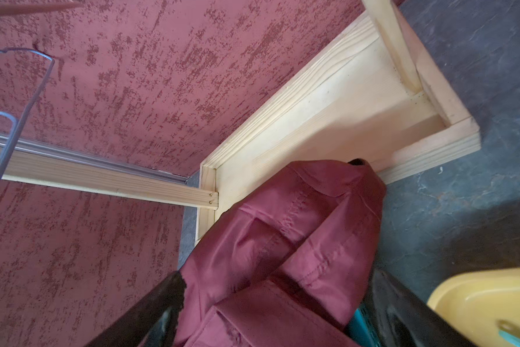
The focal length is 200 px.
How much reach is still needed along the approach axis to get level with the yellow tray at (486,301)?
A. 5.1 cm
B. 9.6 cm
A
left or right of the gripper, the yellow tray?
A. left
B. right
B
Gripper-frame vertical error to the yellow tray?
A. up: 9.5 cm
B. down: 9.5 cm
B
